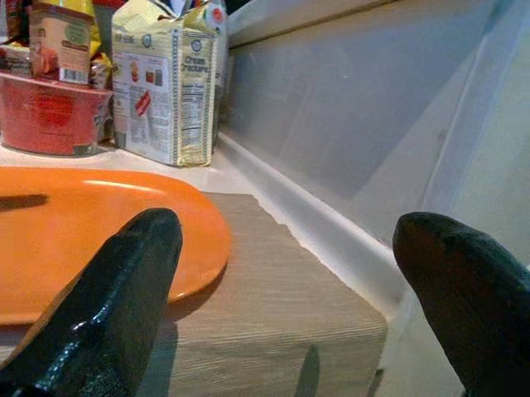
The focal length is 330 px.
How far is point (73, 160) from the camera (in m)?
0.399
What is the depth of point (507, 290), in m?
0.062
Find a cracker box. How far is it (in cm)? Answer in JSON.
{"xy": [171, 86], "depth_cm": 42.3}
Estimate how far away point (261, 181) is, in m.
0.422
